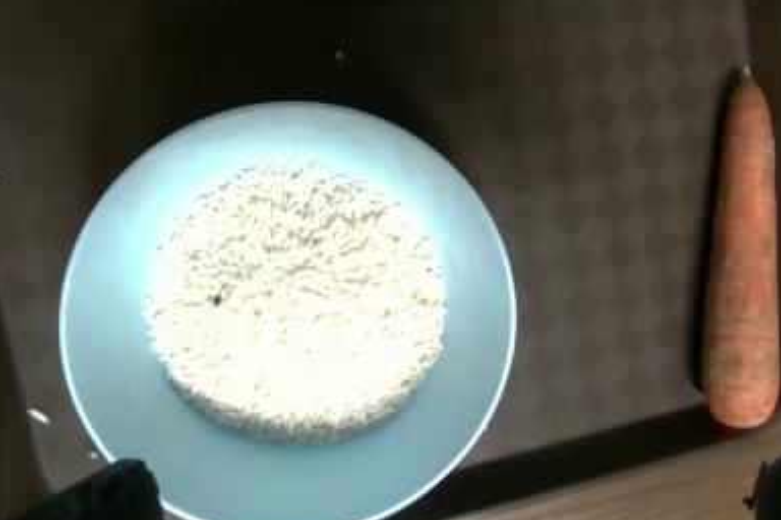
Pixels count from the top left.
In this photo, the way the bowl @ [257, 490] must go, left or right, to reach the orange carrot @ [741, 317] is right.
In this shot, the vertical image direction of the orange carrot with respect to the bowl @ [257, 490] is up.
